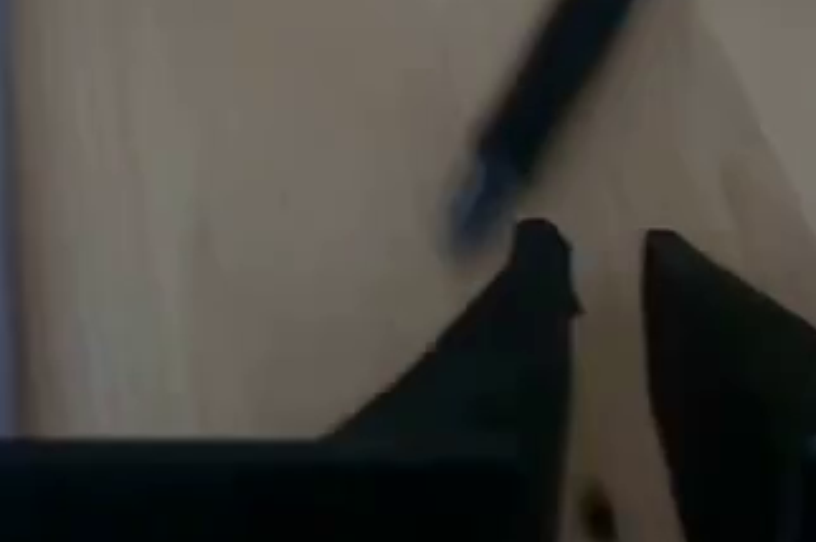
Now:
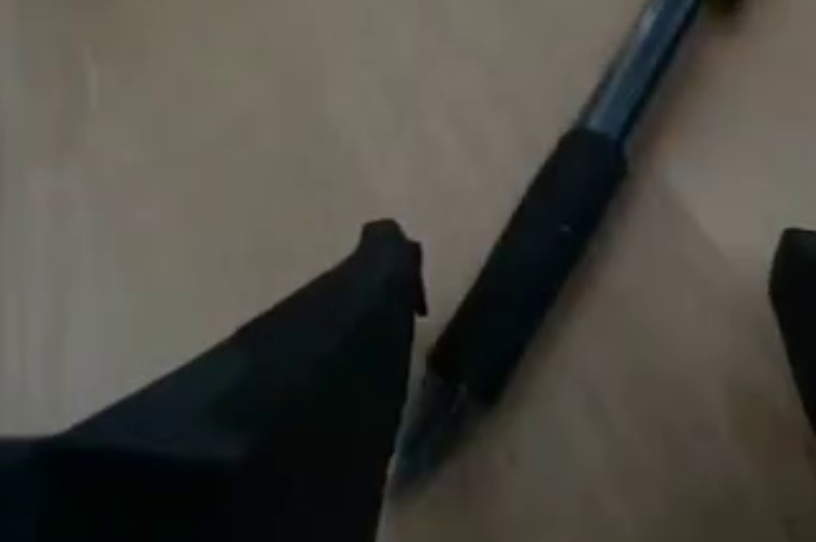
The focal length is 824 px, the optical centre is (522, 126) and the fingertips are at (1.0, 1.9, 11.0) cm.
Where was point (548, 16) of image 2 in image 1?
out of view
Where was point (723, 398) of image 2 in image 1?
[717, 177]
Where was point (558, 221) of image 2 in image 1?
[583, 29]
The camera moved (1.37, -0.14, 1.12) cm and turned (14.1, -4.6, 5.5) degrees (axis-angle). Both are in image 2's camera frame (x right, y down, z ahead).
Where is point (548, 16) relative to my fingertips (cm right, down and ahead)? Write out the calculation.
In image 1: out of view, so can't triangulate
Estimated depth: about 13.4 cm
Right of the camera = (x - centre x) * depth / focal length = (548 - 522) * 13.4 / 824 = 0.4 cm
Down from the camera = (y - centre y) * depth / focal length = (16 - 126) * 13.4 / 824 = -1.8 cm
Offset = (right, down, depth) - fingertips = (0.4, -1.8, 13.4) - (1.0, 1.9, 11.0) = (-0.6, -3.7, 2.4) cm
If I closed now, would that point be between the fingertips? no
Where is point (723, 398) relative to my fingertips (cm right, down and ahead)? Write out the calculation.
In image 1: (717, 177)
Lens distortion: small
Without the rotation = (717, 177) rotated by (-14.1, 4.6, -5.5) degrees = (814, 367)
Shift in x = 814 - 723 = 91 px
Pixels from centre = 814 - 522 = 292 px
Depth = (focal length * move right - pixels from centre * move ahead) / shift = (824 * 1.37 - 292 * 1.12) / 91 = (1128.88 - 327.04) / 91 = 801.84 / 91 = 8.8 cm
Right of the camera = (x - centre x) * depth / focal length = (723 - 522) * 8.8 / 824 = 2.1 cm
Down from the camera = (y - centre y) * depth / focal length = (398 - 126) * 8.8 / 824 = 2.9 cm
Offset = (right, down, depth) - fingertips = (2.1, 2.9, 8.8) - (1.0, 1.9, 11.0) = (1.1, 1.0, -2.2) cm
If I closed now, would that point be between the fingertips? yes
